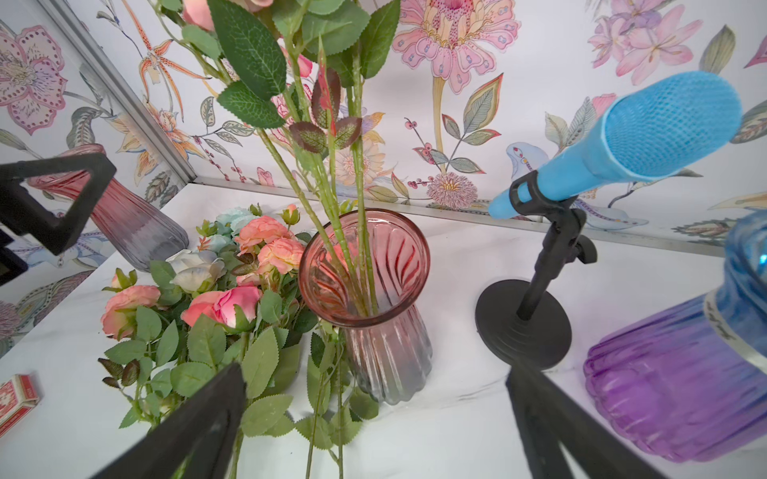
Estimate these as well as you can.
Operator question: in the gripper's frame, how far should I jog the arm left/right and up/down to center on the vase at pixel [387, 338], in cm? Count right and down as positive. [+0.9, +8.8]
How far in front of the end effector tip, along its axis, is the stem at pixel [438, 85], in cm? 36.1
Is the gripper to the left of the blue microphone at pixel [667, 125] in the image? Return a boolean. True
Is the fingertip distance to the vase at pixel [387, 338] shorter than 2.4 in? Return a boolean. False
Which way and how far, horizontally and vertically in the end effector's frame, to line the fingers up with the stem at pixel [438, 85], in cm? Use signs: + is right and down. [+8.6, -8.9]
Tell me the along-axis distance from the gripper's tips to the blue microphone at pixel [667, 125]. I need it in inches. 3.0
